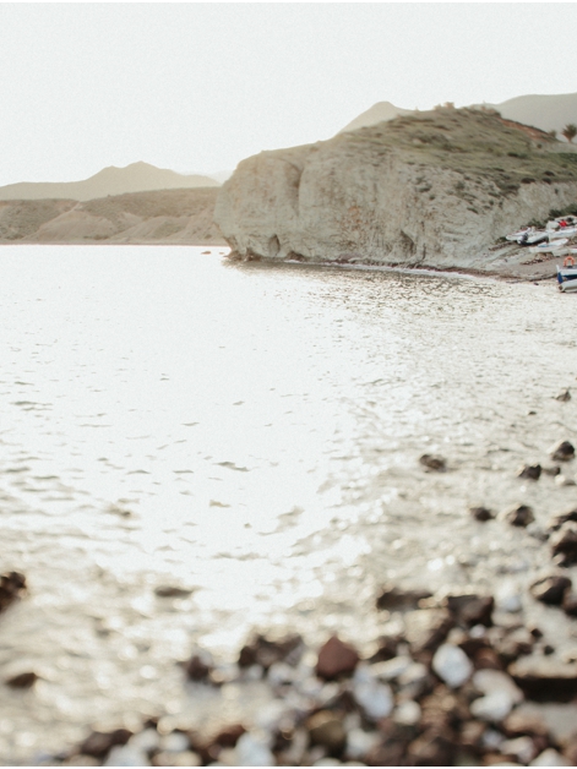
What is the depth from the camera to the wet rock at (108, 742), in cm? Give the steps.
Opposite edges: (82, 755), (124, 728)
Actual size across the view ≈ 31.3 cm
Size in pixels = sqrt((124 - 82)^2 + (755 - 728)^2) = 50 px
Focal length ≈ 620 px
Depth = focal length * actual size / size in pixels = 620 * 31.3 / 50 = 388.1 cm
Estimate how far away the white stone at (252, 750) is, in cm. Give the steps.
Opposite edges: (234, 762), (276, 762)
Actual size across the view ≈ 25.3 cm
Size in pixels = 276 - 234 = 42 px
Depth = focal length * actual size / size in pixels = 620 * 25.3 / 42 = 373.5 cm
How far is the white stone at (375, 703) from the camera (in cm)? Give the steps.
Opposite edges: (354, 698), (393, 698)
Actual size across the view ≈ 26.4 cm
Size in pixels = 393 - 354 = 39 px
Depth = focal length * actual size / size in pixels = 620 * 26.4 / 39 = 419.7 cm
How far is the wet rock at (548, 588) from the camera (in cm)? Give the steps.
Opposite edges: (530, 587), (570, 587)
Actual size across the view ≈ 33.8 cm
Size in pixels = 570 - 530 = 40 px
Depth = focal length * actual size / size in pixels = 620 * 33.8 / 40 = 523.9 cm
